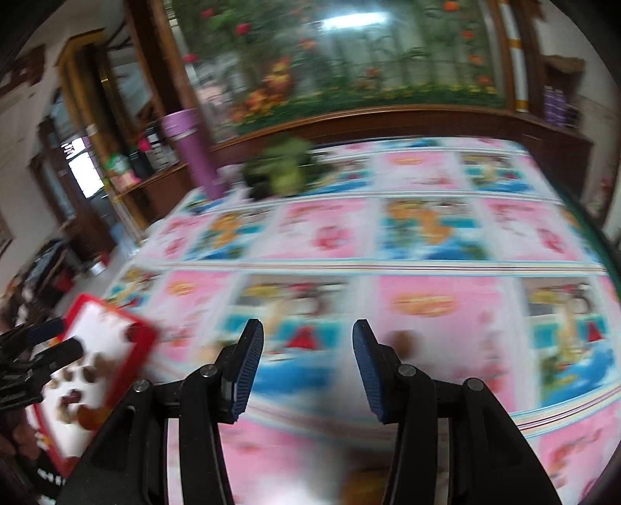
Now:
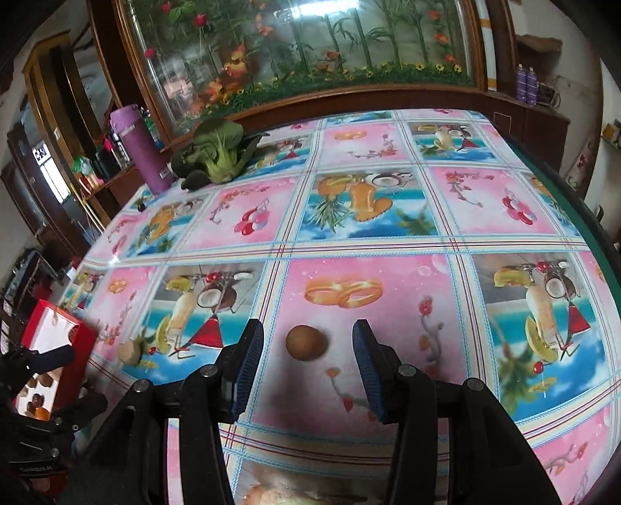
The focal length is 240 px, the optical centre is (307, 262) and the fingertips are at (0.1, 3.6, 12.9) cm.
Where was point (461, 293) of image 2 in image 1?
[510, 308]
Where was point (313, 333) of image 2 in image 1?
[401, 339]
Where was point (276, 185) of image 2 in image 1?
[346, 204]
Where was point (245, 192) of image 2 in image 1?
[315, 208]
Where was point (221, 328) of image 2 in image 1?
[317, 334]
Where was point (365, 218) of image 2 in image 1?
[432, 243]
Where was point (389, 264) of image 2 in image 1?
[456, 283]
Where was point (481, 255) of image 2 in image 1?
[523, 278]
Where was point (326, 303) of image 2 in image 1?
[408, 313]
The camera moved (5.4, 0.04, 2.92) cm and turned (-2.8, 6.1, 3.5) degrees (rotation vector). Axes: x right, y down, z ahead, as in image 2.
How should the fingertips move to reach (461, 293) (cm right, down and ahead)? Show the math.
In image 1: (510, 308)
Lens distortion: too large to triangulate
Estimated depth ≈ 13.7 cm
Right of the camera ≈ 10.4 cm
Down from the camera ≈ 2.0 cm
Offset = (right, down, depth) − fingertips = (10.4, 2.0, 13.7) − (0.1, 3.6, 12.9) = (10.3, -1.6, 0.8) cm
Is that point where the fingertips would close? no
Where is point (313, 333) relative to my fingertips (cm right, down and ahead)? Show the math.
In image 1: (401, 339)
Lens distortion: too large to triangulate
Estimated depth ≈ 12.9 cm
Right of the camera = (x − centre x) × depth ÷ focal length = (313 − 307) × 12.9 ÷ 240 = 0.3 cm
Down from the camera = (y − centre y) × depth ÷ focal length = (333 − 262) × 12.9 ÷ 240 = 3.8 cm
Offset = (right, down, depth) − fingertips = (0.3, 3.8, 12.9) − (0.1, 3.6, 12.9) = (0.2, 0.2, 0.0) cm
Is that point where the fingertips would close? yes
